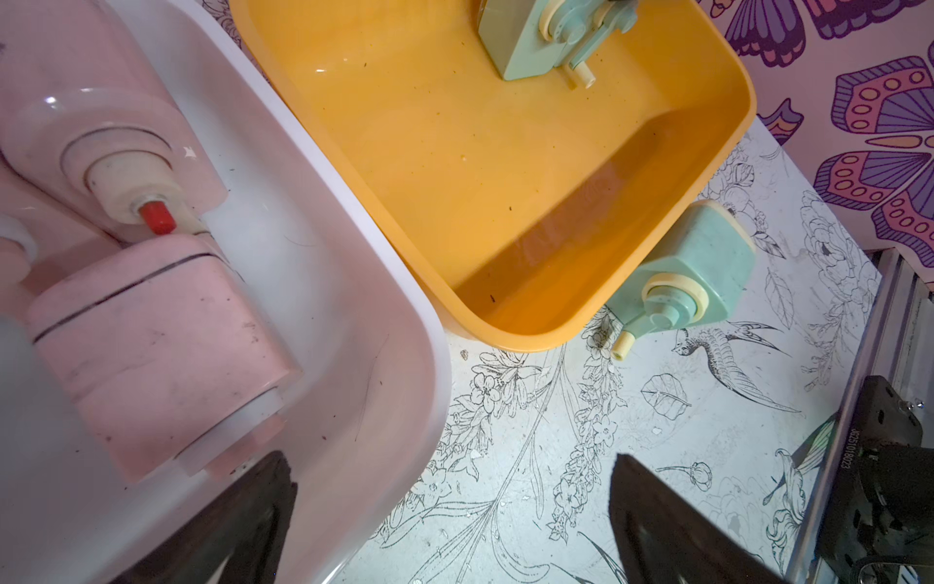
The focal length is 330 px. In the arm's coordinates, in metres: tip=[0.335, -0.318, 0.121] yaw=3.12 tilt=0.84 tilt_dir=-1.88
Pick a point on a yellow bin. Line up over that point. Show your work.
Yellow bin: pixel (523, 185)
Spot straight below the gripper: (423, 453)
Gap right in the image ≈ 0.091 m
Gap up in the image ≈ 0.171 m
Image right, in the arm's axes = (cos(yaw), sin(yaw)) = (cos(3.12), sin(3.12)) = (-1.000, 0.022)
Image up, in the arm's axes = (-sin(yaw), cos(yaw)) = (-0.022, -1.000)
Move = gap right × image right + gap up × image up = 0.091 × (-1.000, 0.022) + 0.171 × (-0.022, -1.000) = (-0.095, -0.169) m
Goal = tip + move = (0.335, -0.318) + (-0.095, -0.169) = (0.240, -0.487) m
Length of the move = √((-0.095)² + (-0.169)²) = 0.194 m
Already lined up (within 0.02 m)? 0.194 ≥ 0.02, so no
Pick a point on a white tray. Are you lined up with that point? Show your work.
White tray: pixel (335, 290)
Spot straight below the gripper: (423, 453)
Gap right in the image ≈ -0.041 m
Gap up in the image ≈ 0.078 m
Image right, in the arm's axes = (cos(yaw), sin(yaw)) = (cos(3.12), sin(3.12)) = (-1.000, 0.022)
Image up, in the arm's axes = (-sin(yaw), cos(yaw)) = (-0.022, -1.000)
Move = gap right × image right + gap up × image up = -0.041 × (-1.000, 0.022) + 0.078 × (-0.022, -1.000) = (0.039, -0.079) m
Goal = tip + move = (0.335, -0.318) + (0.039, -0.079) = (0.374, -0.397) m
Length of the move = √(0.039² + (-0.079)²) = 0.088 m
Lined up (within 0.02 m)? 0.088 ≥ 0.02, so no
